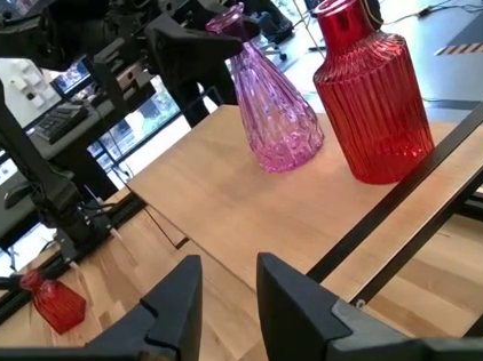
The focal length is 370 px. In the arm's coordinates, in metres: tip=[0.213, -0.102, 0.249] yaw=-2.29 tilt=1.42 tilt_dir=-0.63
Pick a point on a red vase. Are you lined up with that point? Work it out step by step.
Red vase: pixel (370, 97)
Going straight down, the gripper lands: below the image
Gap right in the image ≈ 0.092 m
Gap up in the image ≈ 0.150 m
Image right, in the arm's axes = (cos(yaw), sin(yaw)) = (cos(-2.29), sin(-2.29)) = (-0.659, -0.752)
Image up, in the arm's axes = (-sin(yaw), cos(yaw)) = (0.752, -0.659)
Move = gap right × image right + gap up × image up = 0.092 × (-0.659, -0.752) + 0.150 × (0.752, -0.659) = (0.052, -0.168) m
Goal = tip + move = (0.213, -0.102) + (0.052, -0.168) = (0.265, -0.270) m
Distance to move = √(0.052² + (-0.168)²) = 0.176 m
Lined up (within 0.02 m)? 0.176 ≥ 0.02, so no
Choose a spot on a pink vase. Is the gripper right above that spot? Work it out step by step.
Pink vase: pixel (272, 97)
Going straight down, the gripper lands: below the image
Gap right in the image ≈ 0.044 m
Gap up in the image ≈ 0.251 m
Image right, in the arm's axes = (cos(yaw), sin(yaw)) = (cos(-2.29), sin(-2.29)) = (-0.659, -0.752)
Image up, in the arm's axes = (-sin(yaw), cos(yaw)) = (0.752, -0.659)
Move = gap right × image right + gap up × image up = 0.044 × (-0.659, -0.752) + 0.251 × (0.752, -0.659) = (0.160, -0.198) m
Goal = tip + move = (0.213, -0.102) + (0.160, -0.198) = (0.373, -0.300) m
Distance to move = √(0.160² + (-0.198)²) = 0.255 m
Lined up (within 0.02 m)? 0.255 ≥ 0.02, so no
